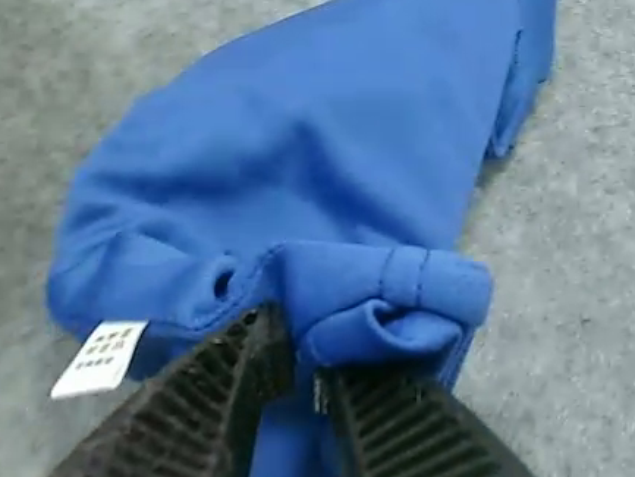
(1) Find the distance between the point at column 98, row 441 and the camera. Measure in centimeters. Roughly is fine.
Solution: About 10cm
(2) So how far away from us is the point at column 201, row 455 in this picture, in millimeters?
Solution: About 94mm
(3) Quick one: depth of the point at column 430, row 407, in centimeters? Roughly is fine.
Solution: About 10cm
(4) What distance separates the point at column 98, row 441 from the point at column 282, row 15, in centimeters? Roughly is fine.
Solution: About 21cm
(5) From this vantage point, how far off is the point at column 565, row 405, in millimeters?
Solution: About 235mm
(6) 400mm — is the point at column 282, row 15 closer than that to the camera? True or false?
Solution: True
